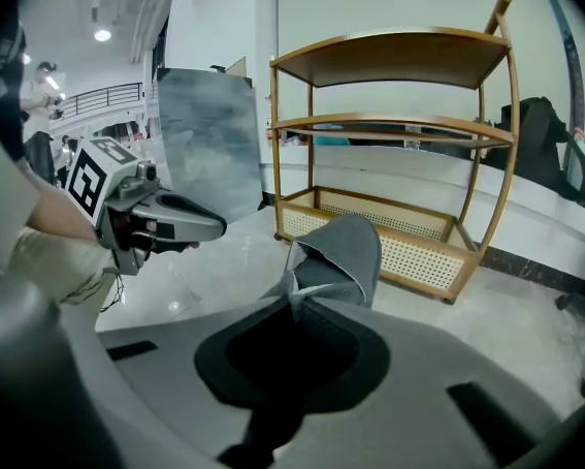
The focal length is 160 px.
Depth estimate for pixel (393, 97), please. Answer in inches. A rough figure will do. 19
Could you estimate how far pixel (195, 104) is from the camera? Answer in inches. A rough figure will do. 19
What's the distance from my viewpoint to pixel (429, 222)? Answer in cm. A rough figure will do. 48
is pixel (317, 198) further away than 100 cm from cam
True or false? False
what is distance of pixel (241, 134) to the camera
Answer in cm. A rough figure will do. 72
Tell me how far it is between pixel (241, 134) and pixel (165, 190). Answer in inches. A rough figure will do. 29
